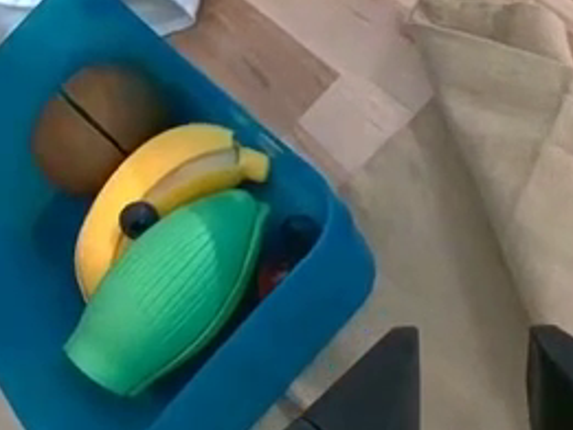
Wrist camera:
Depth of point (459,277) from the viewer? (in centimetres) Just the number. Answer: 27
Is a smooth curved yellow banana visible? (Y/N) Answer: Y
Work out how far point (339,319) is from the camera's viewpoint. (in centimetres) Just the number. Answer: 27
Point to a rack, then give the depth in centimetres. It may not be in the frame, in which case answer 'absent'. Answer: absent
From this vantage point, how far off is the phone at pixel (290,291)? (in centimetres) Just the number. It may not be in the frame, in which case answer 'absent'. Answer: absent
